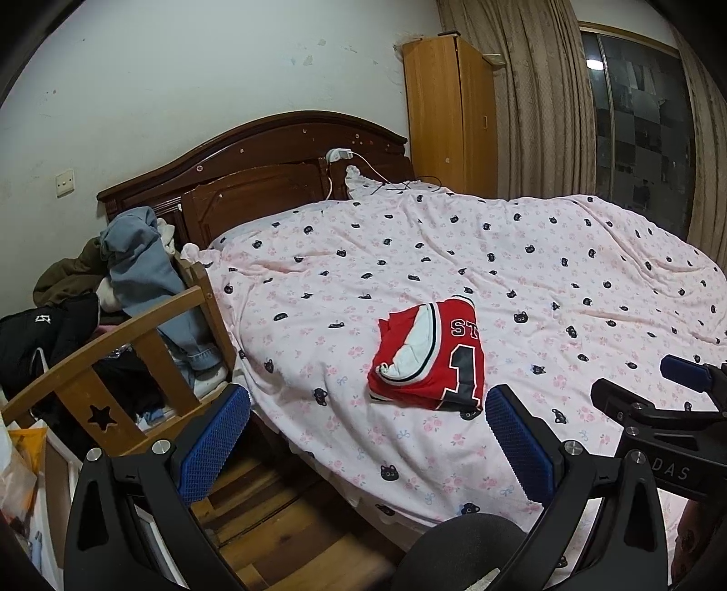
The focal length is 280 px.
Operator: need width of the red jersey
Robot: About 15.7 centimetres.
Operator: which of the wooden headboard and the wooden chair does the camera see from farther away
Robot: The more distant is the wooden headboard.
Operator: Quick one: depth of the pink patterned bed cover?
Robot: It's 80.4 centimetres away.
